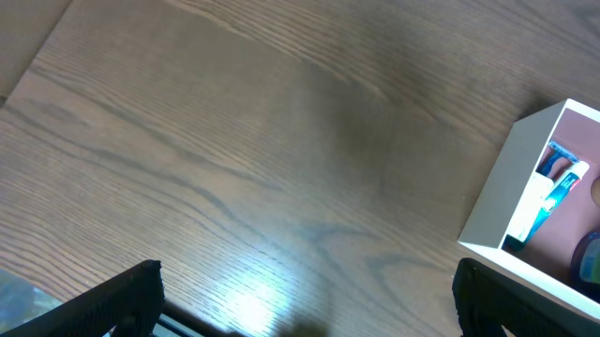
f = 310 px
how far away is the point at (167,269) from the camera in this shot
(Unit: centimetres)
40.7
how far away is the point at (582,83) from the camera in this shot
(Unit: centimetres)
43.0
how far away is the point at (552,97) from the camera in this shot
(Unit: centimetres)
42.8
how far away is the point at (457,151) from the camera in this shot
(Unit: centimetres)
42.0
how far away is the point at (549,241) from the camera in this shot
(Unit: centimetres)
39.6
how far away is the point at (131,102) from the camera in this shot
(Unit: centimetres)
44.3
